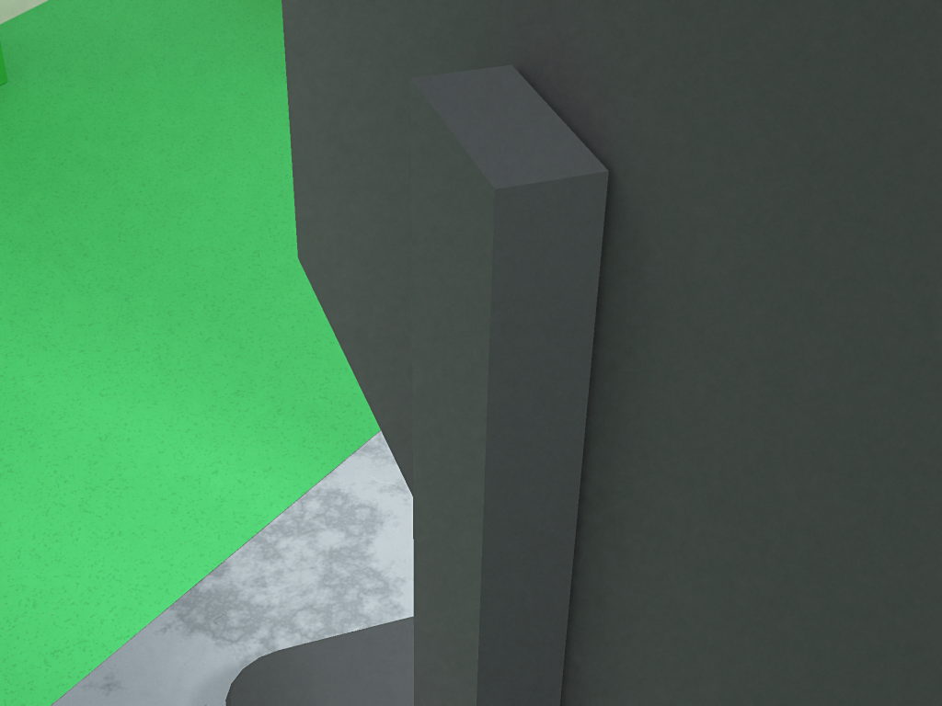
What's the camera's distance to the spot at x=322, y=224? I'd say 0.571 m.
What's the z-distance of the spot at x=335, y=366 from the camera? 1.759 m, roughly.
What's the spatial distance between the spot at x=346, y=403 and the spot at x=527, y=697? It comes to 1.339 m.
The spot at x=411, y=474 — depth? Its depth is about 0.501 m.
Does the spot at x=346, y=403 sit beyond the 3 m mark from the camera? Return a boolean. false
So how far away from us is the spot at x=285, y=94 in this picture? Around 2.411 m.
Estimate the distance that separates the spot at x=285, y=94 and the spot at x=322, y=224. The distance is about 1.903 m.
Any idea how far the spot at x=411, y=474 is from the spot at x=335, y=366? The distance is about 1.267 m.
